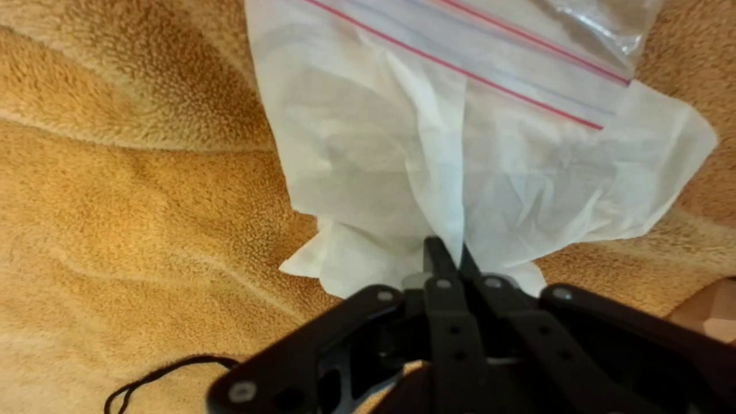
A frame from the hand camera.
What's the distance from my viewpoint to the tan cloth at 172,202 in m? Use a full sentence.
Seen from the camera, the tan cloth at 172,202 lies at a depth of 0.234 meters.
What's the distance from my viewpoint to the white paper towel at 361,187 in m? Use a full sentence.
Seen from the camera, the white paper towel at 361,187 lies at a depth of 0.171 meters.
What's the distance from my viewpoint to the point at 445,261 in m? Use a full sentence.
Seen from the camera, the point at 445,261 lies at a depth of 0.145 meters.
